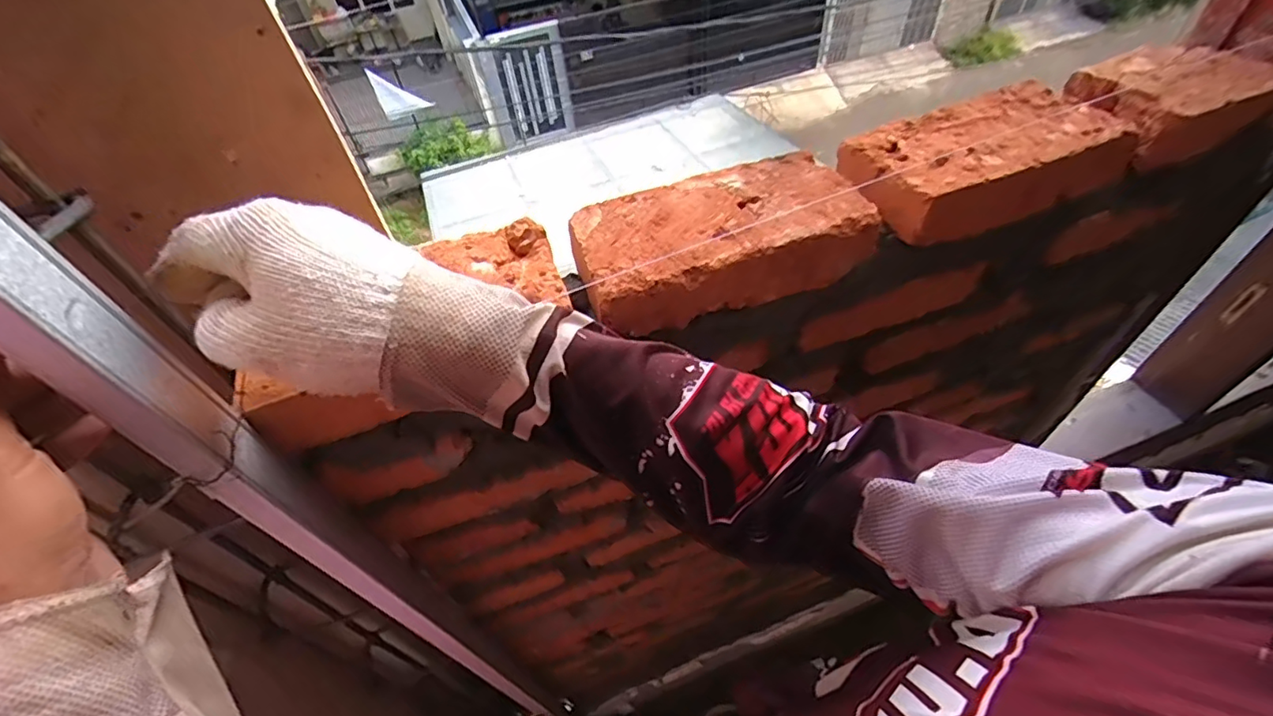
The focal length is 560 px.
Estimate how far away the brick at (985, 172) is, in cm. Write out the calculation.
Endpoints: (869, 200), (1126, 120)
Physical size ~ 21.0 cm
Size in pixels = sqrt((1126 - 869)**2 + (200 - 120)**2) = 269 px
Depth = focal length * physical size / size in pixels = 560 * 21.0 / 269 = 43.7 cm
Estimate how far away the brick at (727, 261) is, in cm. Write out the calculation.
Endpoints: (586, 289), (877, 208)
Physical size ~ 21.7 cm
Size in pixels = sqrt((877 - 586)**2 + (289 - 208)**2) = 302 px
Depth = focal length * physical size / size in pixels = 560 * 21.7 / 302 = 40.2 cm
